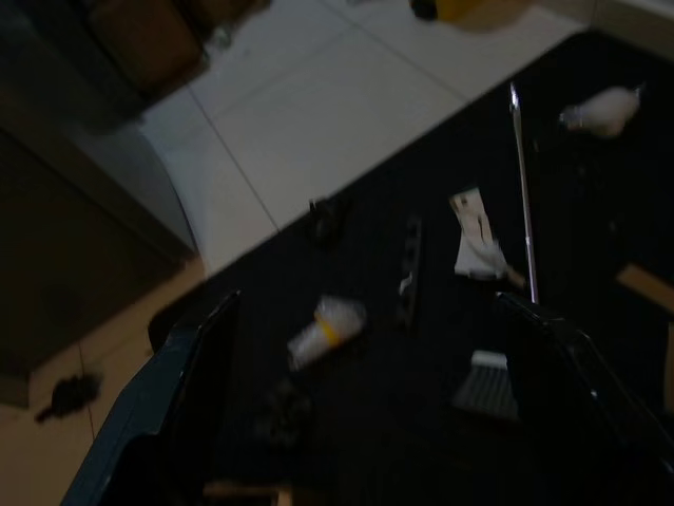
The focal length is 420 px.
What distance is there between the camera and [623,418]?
0.07 m

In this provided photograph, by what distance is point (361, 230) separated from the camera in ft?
2.42

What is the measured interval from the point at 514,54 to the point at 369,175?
403mm

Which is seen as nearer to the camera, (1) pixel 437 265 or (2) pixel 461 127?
(1) pixel 437 265

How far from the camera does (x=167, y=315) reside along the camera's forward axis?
2.585ft

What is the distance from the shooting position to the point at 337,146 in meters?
0.88

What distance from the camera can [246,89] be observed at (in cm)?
107.3

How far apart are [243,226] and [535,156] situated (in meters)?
0.56

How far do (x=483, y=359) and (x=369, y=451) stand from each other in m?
0.20

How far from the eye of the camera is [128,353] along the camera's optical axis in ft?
2.58

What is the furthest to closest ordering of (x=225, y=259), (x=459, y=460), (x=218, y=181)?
(x=218, y=181) > (x=225, y=259) > (x=459, y=460)

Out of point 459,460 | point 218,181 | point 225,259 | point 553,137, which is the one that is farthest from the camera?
point 218,181

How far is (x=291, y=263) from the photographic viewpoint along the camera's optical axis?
0.75m

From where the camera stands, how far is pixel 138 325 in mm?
808

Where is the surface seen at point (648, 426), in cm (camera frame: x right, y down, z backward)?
(4.9, 2.8, -6.6)

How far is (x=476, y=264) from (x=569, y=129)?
1.022 feet

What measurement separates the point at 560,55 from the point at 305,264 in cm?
64.2

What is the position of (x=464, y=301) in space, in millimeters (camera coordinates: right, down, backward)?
(189, 72, -616)

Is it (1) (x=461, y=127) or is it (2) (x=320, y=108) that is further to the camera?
(2) (x=320, y=108)

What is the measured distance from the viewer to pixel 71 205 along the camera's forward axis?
64.8 cm

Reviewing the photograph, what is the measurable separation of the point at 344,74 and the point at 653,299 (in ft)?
2.51

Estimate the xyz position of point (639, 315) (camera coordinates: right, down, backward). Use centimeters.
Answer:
(39.4, 8.1, -53.7)

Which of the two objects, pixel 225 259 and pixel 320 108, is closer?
pixel 225 259
